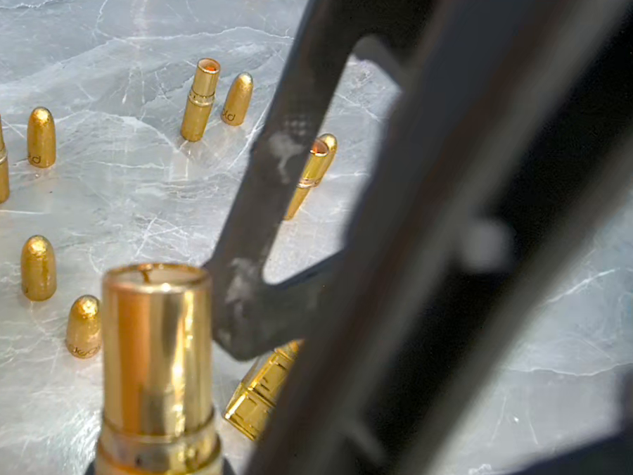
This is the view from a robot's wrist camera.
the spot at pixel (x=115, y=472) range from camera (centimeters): 6.3
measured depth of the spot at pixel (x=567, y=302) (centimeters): 40.9
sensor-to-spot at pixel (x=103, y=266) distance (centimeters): 26.0
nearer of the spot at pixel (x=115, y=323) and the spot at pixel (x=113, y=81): spot at pixel (x=115, y=323)
